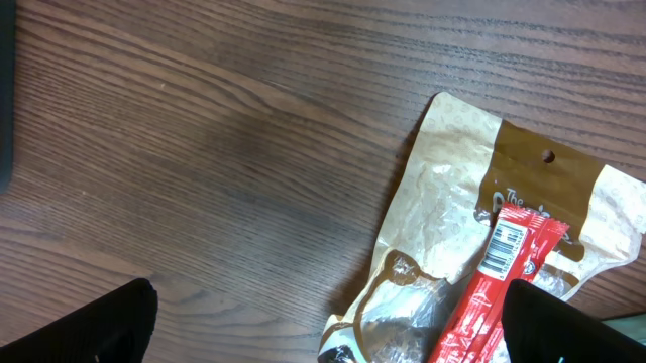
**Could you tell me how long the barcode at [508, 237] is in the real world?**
3.2 cm.

